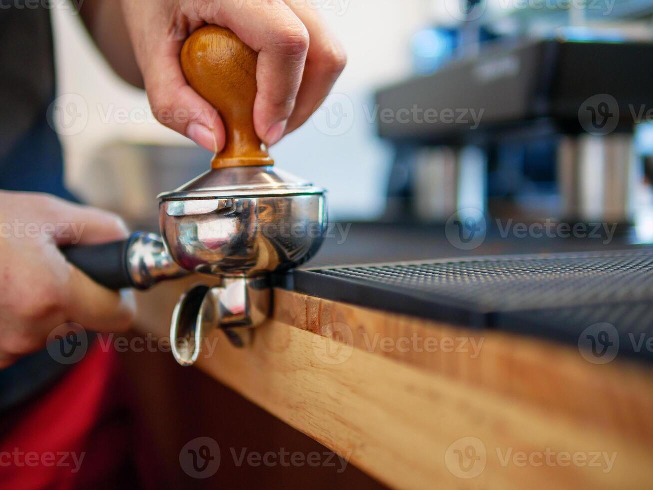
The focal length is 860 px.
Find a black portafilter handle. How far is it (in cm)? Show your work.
Pixel: (125, 262)
Edges: (64, 255), (187, 271)
Span in the image = sqrt((187 - 64)^2 + (271 - 255)^2) = 124 px
Real span: about 5.4 cm
Depth = focal length * real span / span in the image = 860 * 5.4 / 124 = 37.5 cm
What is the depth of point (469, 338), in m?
0.266
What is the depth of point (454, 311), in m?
0.266
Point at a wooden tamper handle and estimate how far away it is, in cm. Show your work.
Pixel: (227, 91)
Edges: (207, 25), (251, 165)
Span in the image = sqrt((251 - 207)^2 + (165 - 25)^2) = 147 px
Real span: about 5.9 cm
Depth = focal length * real span / span in the image = 860 * 5.9 / 147 = 34.5 cm
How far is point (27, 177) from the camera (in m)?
0.525
